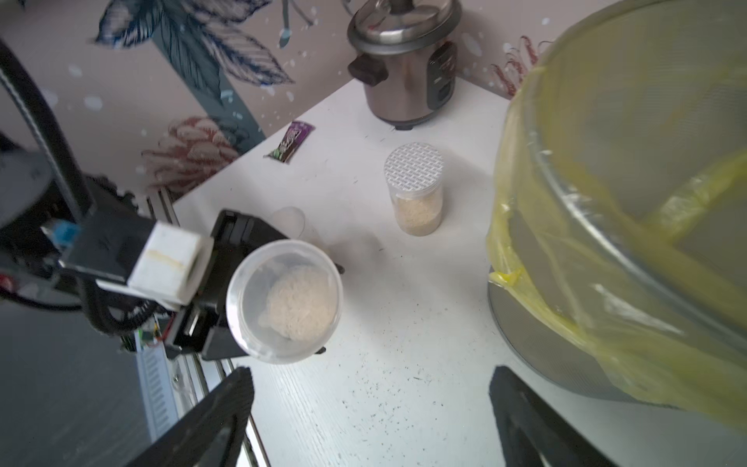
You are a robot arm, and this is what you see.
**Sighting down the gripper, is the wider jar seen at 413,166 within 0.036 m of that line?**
no

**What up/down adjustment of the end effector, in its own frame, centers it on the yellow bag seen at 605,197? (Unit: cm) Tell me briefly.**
Move the gripper 4.6 cm up.

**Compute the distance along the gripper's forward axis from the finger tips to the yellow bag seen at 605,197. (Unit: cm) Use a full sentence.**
Counting only the direction the gripper points, the yellow bag seen at 605,197 is ahead of the jaw tips by 5.6 cm.

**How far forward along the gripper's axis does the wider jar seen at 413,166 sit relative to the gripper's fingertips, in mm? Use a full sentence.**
The fingertips would draw even with the wider jar seen at 413,166 after a forward move of 302 mm.

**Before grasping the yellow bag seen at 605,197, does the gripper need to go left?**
no

